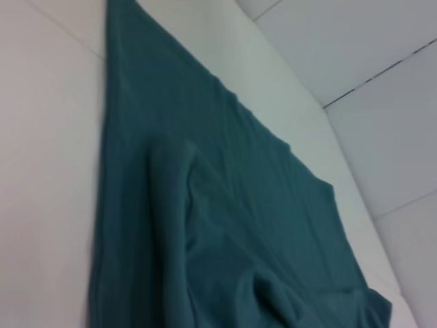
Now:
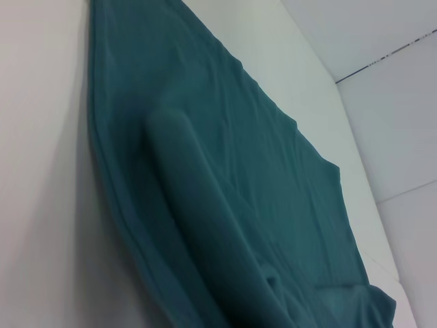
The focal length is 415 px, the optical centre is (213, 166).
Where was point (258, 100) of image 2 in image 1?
[253, 127]
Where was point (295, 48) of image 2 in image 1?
[284, 78]
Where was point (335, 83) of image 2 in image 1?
[322, 108]
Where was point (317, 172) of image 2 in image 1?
[312, 190]
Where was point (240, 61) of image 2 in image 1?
[234, 94]
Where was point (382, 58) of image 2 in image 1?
[367, 81]
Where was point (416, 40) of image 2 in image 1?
[399, 62]
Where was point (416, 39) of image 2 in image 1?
[398, 61]
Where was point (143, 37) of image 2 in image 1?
[152, 79]
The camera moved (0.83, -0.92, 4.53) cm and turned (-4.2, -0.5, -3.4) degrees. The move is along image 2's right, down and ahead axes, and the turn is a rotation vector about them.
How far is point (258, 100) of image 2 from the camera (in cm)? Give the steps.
Match in image 1: (253, 127)
Lens distortion: small
Corrected for the turn = (253, 127) rotated by (4.2, 0.5, 3.4) degrees = (260, 99)
Shift in x = 260 − 258 = 2 px, too small to triangulate
Depth by eye ≈ 53.4 cm
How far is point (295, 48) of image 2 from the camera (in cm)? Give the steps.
Match in image 1: (284, 78)
Lens distortion: small
Corrected for the turn = (284, 78) rotated by (4.2, 0.5, 3.4) degrees = (295, 50)
Shift in y = 50 − 48 = 2 px, too small to triangulate
Depth by eye ≈ 89.1 cm
